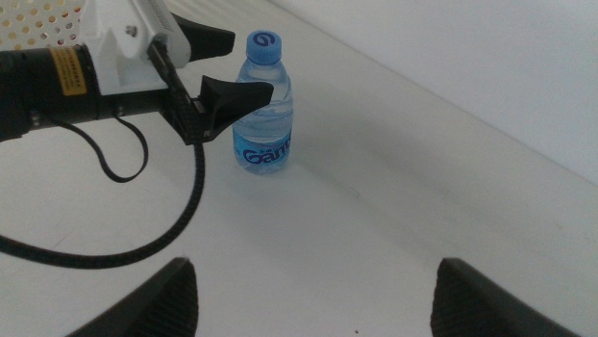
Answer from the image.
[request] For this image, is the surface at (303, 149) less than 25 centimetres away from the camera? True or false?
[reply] False.
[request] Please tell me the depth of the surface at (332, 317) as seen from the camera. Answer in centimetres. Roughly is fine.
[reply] Along the camera's viewing axis, the surface at (332, 317) is 41 centimetres out.
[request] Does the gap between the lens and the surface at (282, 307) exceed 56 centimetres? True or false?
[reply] False.
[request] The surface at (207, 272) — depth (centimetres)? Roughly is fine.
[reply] The estimated depth of the surface at (207, 272) from the camera is 43 centimetres.
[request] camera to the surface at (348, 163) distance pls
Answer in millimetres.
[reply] The range from the camera to the surface at (348, 163) is 528 millimetres.
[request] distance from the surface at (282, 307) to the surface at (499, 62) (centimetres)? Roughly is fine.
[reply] The surface at (282, 307) and the surface at (499, 62) sit about 39 centimetres from each other.
